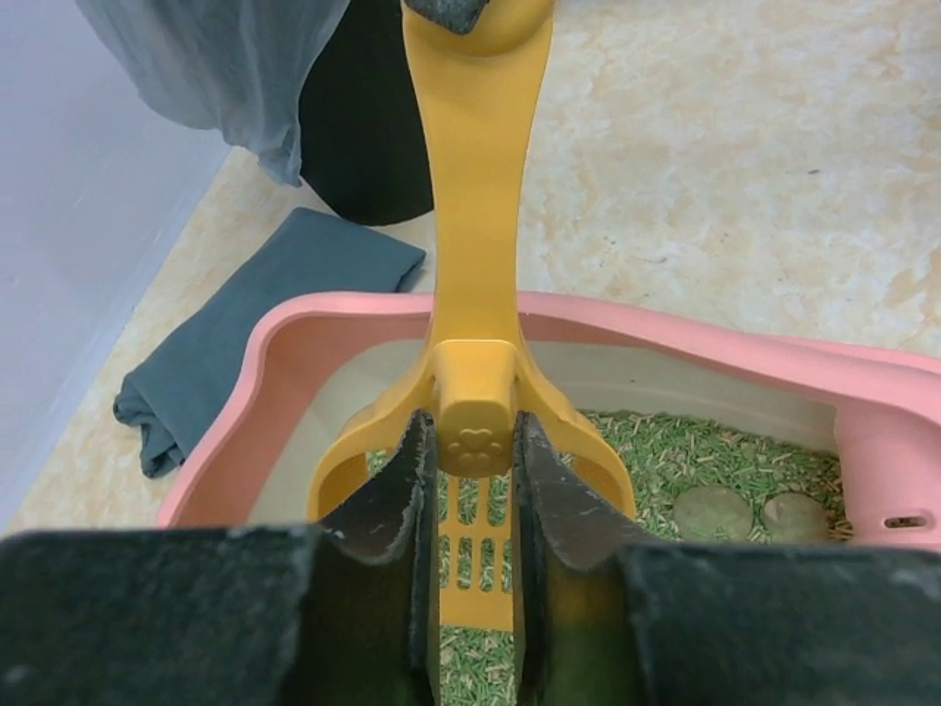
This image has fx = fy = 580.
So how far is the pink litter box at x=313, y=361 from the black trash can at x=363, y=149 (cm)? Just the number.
22
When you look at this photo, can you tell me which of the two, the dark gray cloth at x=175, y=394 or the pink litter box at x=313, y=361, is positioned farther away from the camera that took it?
dark gray cloth
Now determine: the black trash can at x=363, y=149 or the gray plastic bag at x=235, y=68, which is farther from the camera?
black trash can
